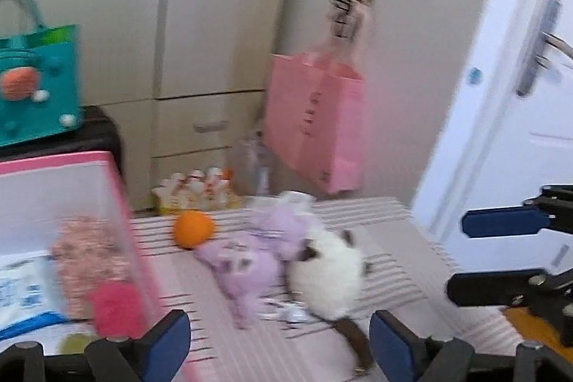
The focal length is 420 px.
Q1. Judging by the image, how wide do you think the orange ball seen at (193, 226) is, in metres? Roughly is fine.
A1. Looks like 0.04 metres.

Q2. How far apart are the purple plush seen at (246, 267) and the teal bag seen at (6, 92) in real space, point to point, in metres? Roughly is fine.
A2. Looks like 0.63 metres.

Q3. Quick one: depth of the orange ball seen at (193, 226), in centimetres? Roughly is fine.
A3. The depth is 43 centimetres.

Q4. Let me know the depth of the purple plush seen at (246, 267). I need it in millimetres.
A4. It's roughly 385 millimetres from the lens.

